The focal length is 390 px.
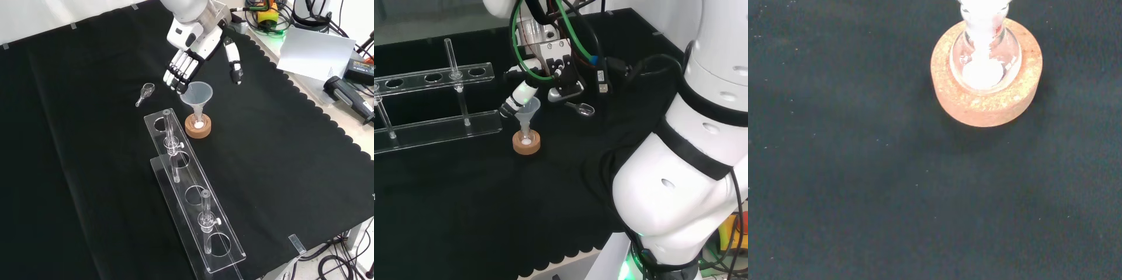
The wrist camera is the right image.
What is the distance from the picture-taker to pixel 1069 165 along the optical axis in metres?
0.282

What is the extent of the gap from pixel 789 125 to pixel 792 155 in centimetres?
2.6

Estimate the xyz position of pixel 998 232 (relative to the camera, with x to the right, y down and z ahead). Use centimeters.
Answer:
(4.3, 6.3, 27.1)

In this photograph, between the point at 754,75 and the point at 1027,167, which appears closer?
the point at 1027,167

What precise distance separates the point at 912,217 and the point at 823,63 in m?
0.153

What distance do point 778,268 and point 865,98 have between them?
14.0 centimetres

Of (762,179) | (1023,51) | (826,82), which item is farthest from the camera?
(826,82)

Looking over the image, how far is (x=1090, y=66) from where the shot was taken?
1.005 feet

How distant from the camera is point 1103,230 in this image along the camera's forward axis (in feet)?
0.867

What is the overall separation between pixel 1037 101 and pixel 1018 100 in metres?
0.036

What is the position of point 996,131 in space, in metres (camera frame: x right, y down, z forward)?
(0.046, -0.006, 0.297)

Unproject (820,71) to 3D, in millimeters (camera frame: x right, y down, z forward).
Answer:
(-96, -58, 332)

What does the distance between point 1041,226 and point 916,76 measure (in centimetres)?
15.0

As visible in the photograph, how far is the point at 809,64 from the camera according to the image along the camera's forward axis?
13.21 inches

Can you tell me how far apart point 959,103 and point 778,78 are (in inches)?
6.40

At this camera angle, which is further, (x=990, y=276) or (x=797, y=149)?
(x=797, y=149)

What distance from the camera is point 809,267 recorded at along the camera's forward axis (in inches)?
10.89

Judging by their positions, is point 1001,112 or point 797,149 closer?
point 1001,112

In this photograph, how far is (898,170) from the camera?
294 millimetres

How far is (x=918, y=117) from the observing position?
12.10 inches

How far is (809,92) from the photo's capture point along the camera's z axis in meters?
0.326

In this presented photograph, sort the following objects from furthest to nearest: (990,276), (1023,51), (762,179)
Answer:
(762,179)
(1023,51)
(990,276)

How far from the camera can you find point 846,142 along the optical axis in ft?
1.007
